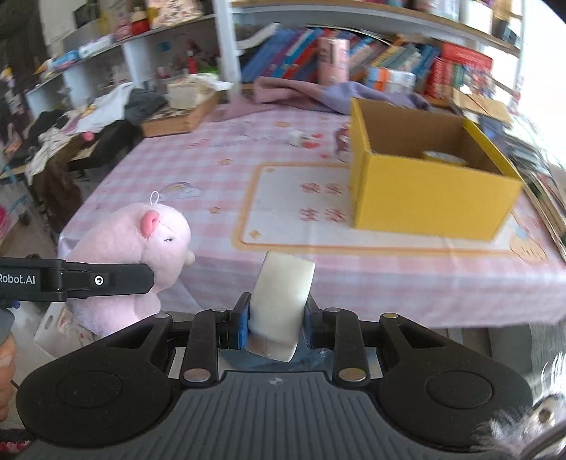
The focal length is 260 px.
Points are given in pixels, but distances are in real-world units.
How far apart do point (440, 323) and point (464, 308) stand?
61 millimetres

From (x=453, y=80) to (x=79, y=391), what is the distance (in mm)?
1077

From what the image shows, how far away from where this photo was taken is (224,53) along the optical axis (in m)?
0.630

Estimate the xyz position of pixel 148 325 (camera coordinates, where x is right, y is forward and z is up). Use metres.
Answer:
(-0.043, 0.080, -0.030)

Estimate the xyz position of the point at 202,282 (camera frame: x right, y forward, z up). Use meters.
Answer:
(-0.107, 0.379, -0.069)

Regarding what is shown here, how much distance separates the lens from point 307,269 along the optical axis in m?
0.126

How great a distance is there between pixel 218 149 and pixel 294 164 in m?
0.176

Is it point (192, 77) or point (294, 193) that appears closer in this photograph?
point (294, 193)

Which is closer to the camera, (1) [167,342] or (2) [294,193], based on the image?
(1) [167,342]

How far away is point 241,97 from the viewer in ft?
2.138

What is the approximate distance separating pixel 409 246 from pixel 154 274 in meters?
0.308

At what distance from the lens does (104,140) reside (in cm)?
63.1

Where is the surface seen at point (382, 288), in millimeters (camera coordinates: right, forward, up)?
(140, 318, -67)

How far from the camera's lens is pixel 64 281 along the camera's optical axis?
9.0 centimetres

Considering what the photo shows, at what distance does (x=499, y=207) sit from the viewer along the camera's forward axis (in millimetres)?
264

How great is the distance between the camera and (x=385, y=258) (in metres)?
0.314

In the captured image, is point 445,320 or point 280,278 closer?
point 280,278

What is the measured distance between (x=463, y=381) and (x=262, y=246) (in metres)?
0.303

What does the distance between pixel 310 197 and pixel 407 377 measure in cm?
36.3

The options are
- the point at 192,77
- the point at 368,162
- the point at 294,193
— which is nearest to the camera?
the point at 368,162

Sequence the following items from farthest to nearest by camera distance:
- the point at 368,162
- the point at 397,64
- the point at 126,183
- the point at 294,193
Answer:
the point at 397,64, the point at 126,183, the point at 294,193, the point at 368,162

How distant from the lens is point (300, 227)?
36.0cm

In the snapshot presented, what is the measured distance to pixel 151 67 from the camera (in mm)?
835
